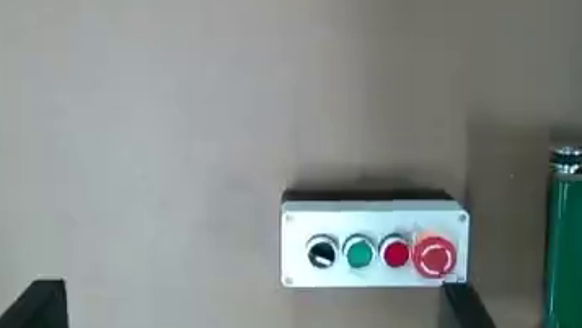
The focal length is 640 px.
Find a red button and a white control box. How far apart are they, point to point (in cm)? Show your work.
Red button: pixel (436, 257), depth ≈ 55.7 cm
White control box: pixel (395, 242), depth ≈ 56.4 cm
Difference across the image ≈ 3.7 cm
Depth difference = 56.4 − 55.7 = 0.7 cm
Straight-line distance = √(difference across the image² + depth difference²) = √(3.7² + 0.7²) = 3.8 cm
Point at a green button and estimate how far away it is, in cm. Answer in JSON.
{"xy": [359, 248], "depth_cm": 56.4}
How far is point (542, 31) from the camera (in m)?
0.618
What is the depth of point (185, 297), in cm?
64.6
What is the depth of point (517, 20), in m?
0.617
